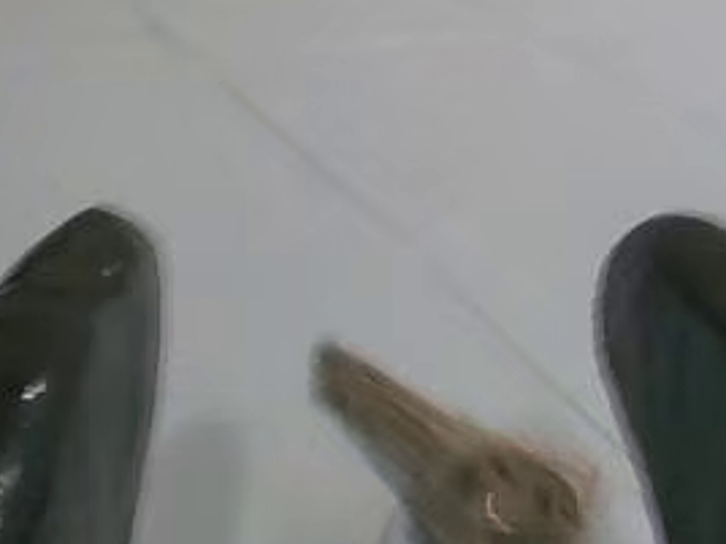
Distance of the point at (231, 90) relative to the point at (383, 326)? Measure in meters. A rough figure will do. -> Just about 0.12 m.
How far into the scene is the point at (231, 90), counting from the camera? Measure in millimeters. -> 298 mm.
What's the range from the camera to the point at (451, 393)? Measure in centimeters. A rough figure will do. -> 19 cm.
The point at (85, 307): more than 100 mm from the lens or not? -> No.
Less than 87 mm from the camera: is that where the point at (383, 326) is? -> No.
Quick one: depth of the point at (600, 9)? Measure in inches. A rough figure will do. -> Maybe 15 in.
